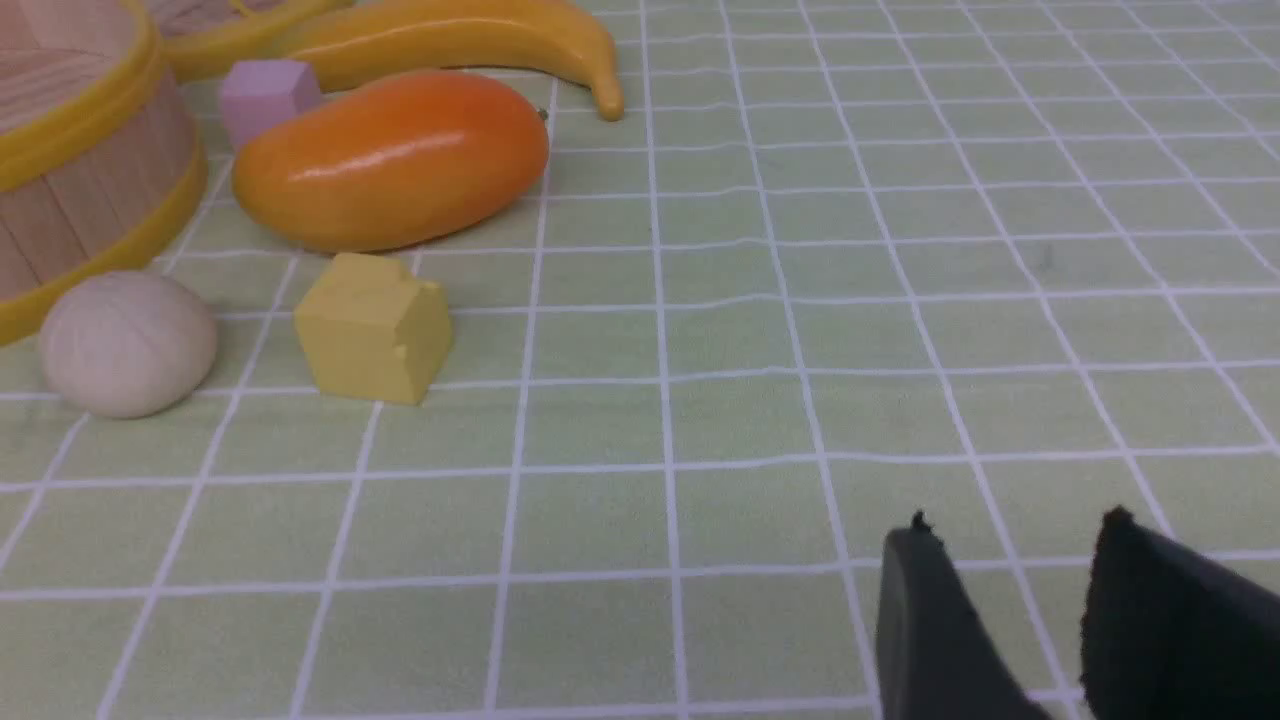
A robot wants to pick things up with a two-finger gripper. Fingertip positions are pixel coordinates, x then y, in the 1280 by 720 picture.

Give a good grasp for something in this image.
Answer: [[27, 420], [252, 319]]

